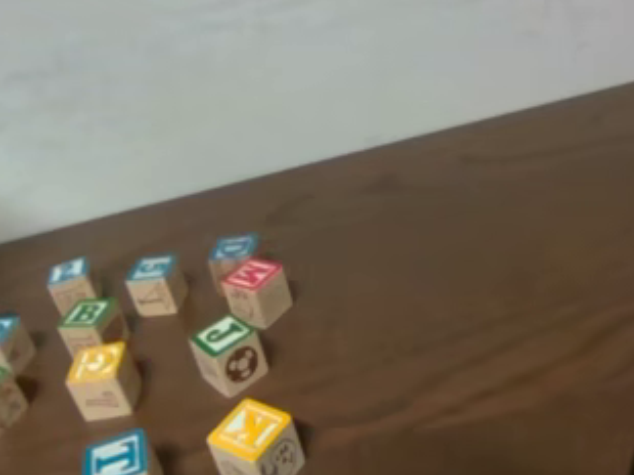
**Question:** Would the yellow block @ x=248, y=433 go between two walls 50 millimetres apart? (Y/N)
**Answer:** Y

